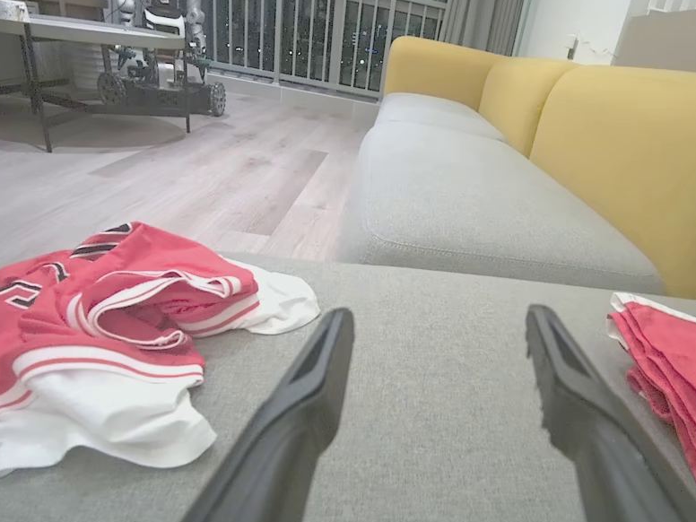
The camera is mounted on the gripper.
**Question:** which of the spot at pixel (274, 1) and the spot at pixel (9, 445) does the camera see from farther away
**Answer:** the spot at pixel (274, 1)

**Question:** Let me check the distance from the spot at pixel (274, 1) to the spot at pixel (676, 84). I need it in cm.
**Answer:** about 372.0 centimetres

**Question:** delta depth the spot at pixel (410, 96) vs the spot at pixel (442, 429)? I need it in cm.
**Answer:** about 234.1 centimetres

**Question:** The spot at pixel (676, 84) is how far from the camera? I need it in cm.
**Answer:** about 83.9 centimetres

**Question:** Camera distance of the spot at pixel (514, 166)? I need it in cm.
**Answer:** about 115.3 centimetres

